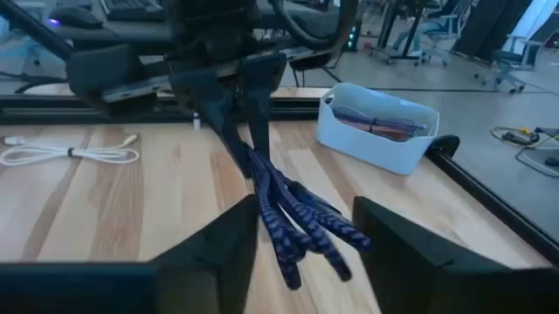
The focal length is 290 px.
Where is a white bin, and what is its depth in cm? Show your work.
Pixel: (393, 155)
Edge pixels: (320, 109), (428, 145)
Size in pixels = sqrt((428 - 320)^2 + (145 - 109)^2) = 114 px
True size ≈ 18.3 cm
Depth = focal length * true size / size in pixels = 290 * 18.3 / 114 = 46.6 cm
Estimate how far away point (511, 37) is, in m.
4.665
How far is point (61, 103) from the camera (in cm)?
49.0
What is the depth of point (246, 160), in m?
0.189
